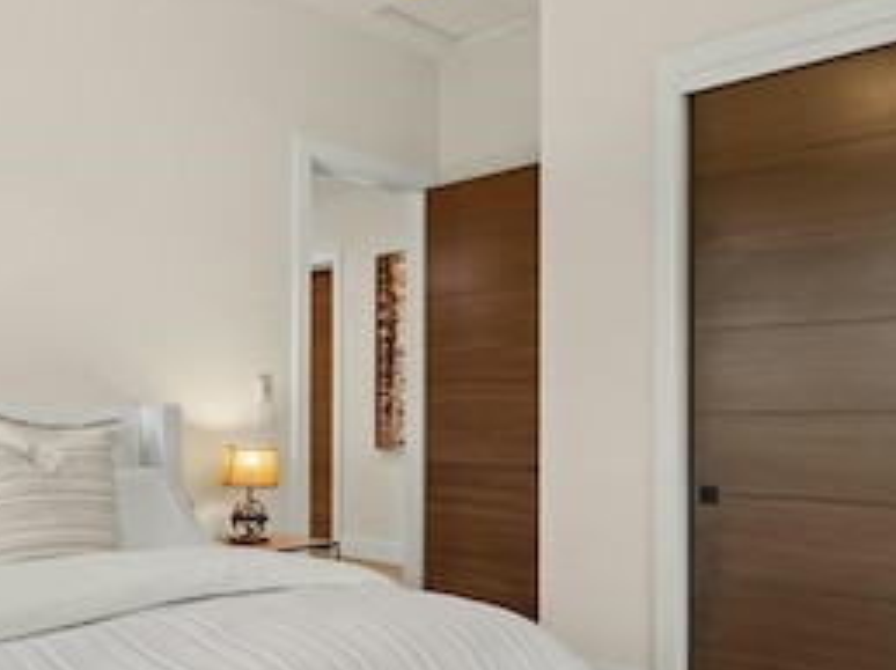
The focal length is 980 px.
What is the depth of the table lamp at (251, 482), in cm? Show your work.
Edges: (254, 443), (249, 545)
True span ≈ 40.5 cm
Span in pixels = √((254 − 249)² + (545 − 443)²) = 102 px
Distance = focal length × true span / span in pixels = 980 × 40.5 / 102 = 389.1 cm
